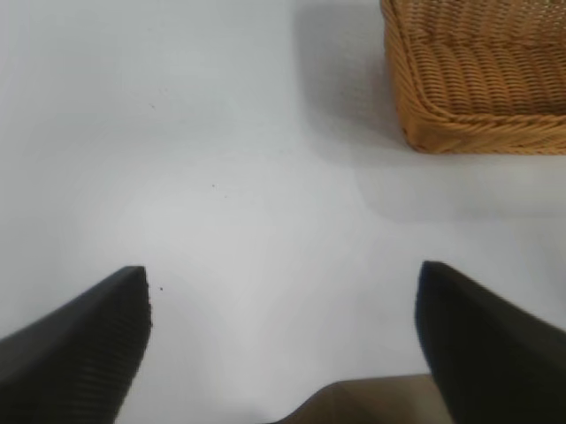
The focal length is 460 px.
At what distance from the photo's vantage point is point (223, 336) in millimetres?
322

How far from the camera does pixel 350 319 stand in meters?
0.337

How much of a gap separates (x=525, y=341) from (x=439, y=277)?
31 millimetres

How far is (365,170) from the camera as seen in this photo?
397mm

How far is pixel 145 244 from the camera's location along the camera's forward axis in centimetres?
34.7

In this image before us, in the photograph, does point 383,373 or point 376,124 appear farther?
point 376,124

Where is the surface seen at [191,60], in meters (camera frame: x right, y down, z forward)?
(-0.091, -0.132, 0.431)

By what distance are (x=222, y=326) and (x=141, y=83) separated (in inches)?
9.08

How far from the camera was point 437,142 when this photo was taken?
370mm

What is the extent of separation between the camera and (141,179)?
37.1 cm

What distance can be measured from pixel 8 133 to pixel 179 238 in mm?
170

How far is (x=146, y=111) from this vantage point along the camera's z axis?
40.0 centimetres

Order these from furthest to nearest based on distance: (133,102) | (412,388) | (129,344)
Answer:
(133,102) → (412,388) → (129,344)

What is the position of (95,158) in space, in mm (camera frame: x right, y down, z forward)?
(-158, -34, 375)

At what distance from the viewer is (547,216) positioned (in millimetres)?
395

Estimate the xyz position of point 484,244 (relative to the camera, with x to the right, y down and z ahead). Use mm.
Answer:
(160, 36, 377)

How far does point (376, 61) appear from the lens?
17.95 inches

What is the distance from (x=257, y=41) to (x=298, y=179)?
0.158m

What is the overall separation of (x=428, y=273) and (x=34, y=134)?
0.367 m

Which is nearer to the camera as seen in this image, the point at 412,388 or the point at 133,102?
the point at 412,388

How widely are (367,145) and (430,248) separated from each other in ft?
0.349

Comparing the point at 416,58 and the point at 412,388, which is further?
the point at 416,58

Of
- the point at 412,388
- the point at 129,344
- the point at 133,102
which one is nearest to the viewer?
the point at 129,344
